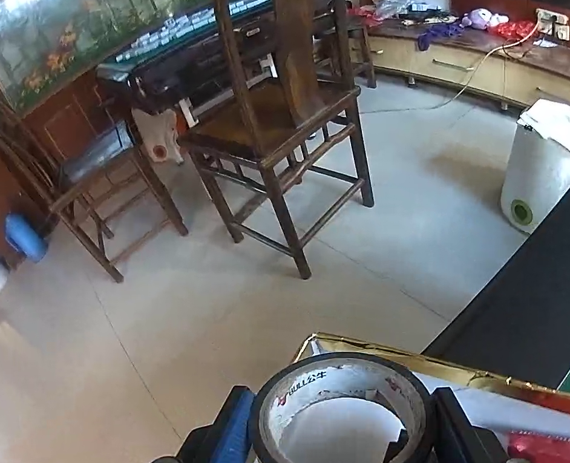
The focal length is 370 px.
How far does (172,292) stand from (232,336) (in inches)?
14.17

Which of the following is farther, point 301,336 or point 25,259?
point 25,259

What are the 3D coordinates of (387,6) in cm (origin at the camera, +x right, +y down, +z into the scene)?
(56.7, -144.9, 199.6)

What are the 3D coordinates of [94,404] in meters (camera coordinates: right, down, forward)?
(-0.720, 0.581, 1.131)

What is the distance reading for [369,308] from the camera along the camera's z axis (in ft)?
3.467

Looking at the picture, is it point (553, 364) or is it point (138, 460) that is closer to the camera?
point (553, 364)

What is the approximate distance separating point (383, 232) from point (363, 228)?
7.2cm

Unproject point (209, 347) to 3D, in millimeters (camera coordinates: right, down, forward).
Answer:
(-248, 361, 1140)

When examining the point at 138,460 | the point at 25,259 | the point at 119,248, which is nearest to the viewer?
the point at 138,460

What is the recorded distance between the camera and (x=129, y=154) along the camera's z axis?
1374 mm

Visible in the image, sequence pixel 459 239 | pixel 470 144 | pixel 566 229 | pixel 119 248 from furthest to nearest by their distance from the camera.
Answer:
pixel 119 248 → pixel 470 144 → pixel 459 239 → pixel 566 229

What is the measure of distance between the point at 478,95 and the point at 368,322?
139.4 centimetres

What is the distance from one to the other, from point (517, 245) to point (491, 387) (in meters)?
1.151

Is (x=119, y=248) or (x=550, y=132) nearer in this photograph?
(x=550, y=132)

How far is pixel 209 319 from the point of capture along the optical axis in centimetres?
122.2

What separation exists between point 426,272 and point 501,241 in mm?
291

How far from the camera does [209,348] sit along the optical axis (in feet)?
3.728

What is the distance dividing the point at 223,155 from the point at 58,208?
74.3 centimetres

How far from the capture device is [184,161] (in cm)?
209.6

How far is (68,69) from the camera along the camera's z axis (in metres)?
2.005

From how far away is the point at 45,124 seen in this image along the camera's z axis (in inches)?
79.06

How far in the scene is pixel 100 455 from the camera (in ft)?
3.227

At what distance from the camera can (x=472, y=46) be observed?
1.533 meters
